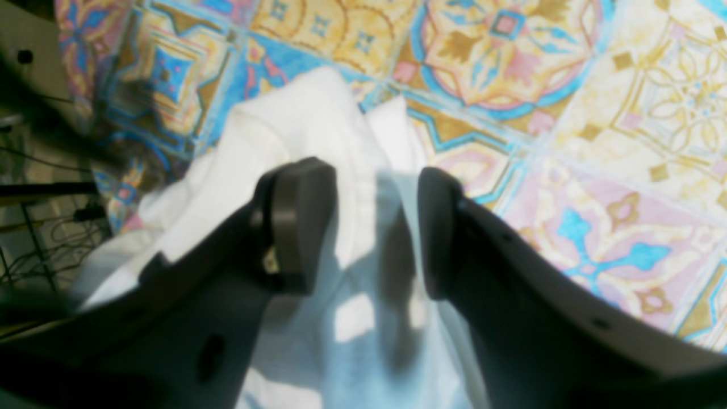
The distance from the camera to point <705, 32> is 0.125 metres.
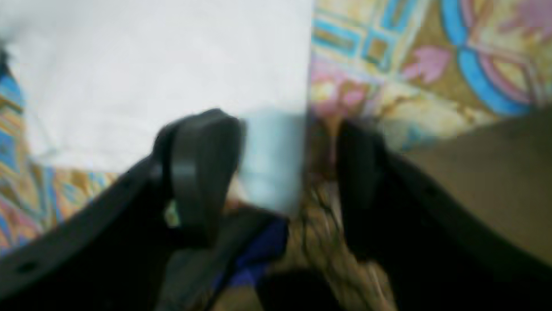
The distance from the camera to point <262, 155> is 0.134 metres.
